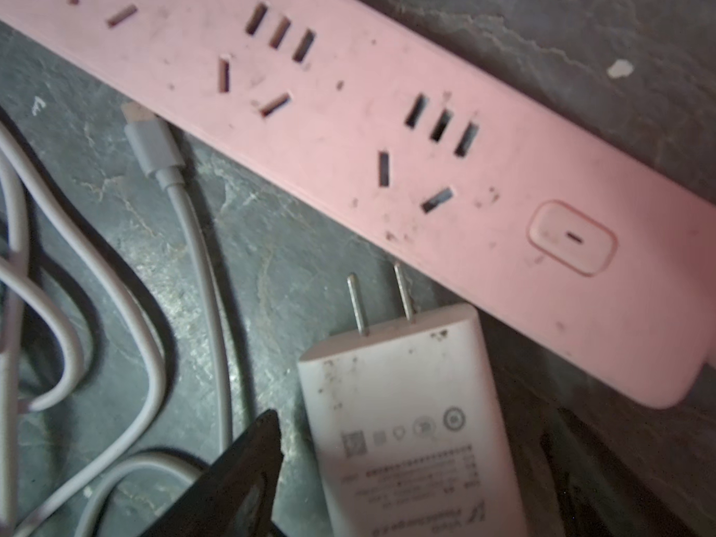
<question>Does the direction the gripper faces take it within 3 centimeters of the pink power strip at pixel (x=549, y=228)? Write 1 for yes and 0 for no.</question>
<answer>0</answer>
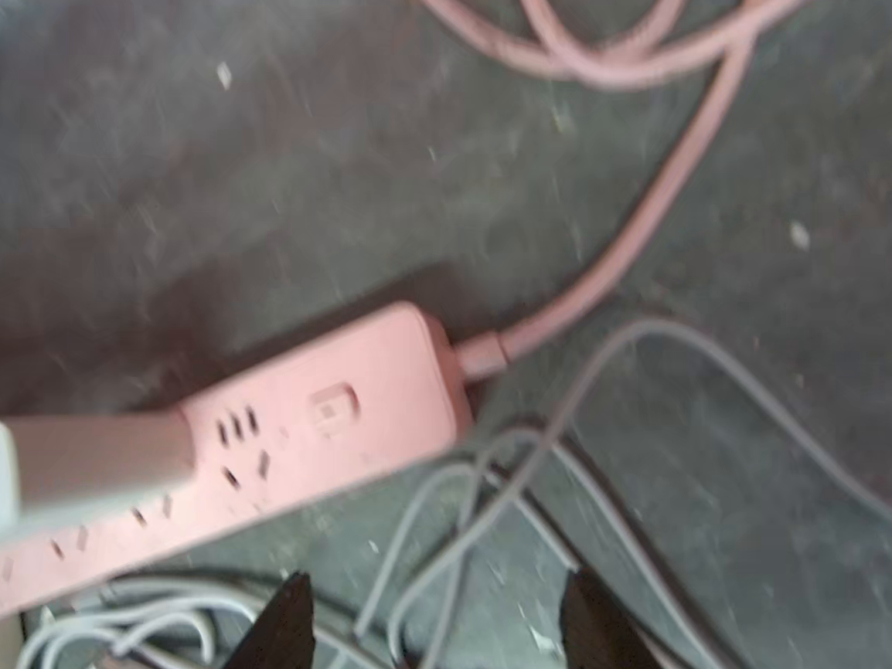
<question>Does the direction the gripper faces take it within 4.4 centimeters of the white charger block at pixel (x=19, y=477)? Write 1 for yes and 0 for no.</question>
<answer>0</answer>
